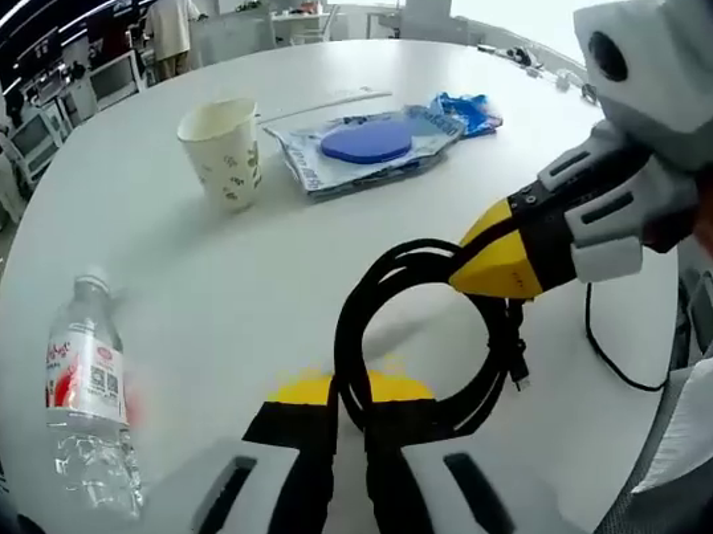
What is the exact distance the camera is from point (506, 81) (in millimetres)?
611

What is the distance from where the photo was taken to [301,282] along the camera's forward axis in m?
0.190

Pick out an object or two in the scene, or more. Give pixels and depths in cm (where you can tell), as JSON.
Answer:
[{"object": "thin black wire", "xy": [607, 361]}, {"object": "thin white strip", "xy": [322, 105], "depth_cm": 36.6}, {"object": "paper cup", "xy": [223, 154], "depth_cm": 17.4}, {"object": "white round table", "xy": [210, 293], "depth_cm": 17.9}, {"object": "coiled black cable", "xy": [398, 253]}, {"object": "plastic water bottle", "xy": [92, 392]}]

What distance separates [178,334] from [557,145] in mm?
587

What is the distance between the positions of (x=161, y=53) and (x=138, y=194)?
2.503 meters

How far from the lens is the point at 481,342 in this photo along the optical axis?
168 mm

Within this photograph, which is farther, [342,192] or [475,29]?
[475,29]

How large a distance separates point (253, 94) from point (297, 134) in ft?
0.762

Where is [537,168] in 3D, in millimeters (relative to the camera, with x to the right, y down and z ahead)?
(247, -129, 304)

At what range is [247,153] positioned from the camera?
19.1 cm

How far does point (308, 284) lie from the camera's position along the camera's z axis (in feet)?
0.621

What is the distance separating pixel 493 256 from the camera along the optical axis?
0.117 meters

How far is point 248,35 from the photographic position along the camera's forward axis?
96.9cm

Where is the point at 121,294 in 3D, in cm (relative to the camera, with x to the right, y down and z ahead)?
(-19.4, 2.7, 16.9)

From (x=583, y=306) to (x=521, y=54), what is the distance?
1.665 meters

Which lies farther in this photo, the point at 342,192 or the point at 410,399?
the point at 342,192

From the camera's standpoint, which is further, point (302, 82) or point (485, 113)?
point (302, 82)

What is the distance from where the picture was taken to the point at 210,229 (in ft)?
0.701
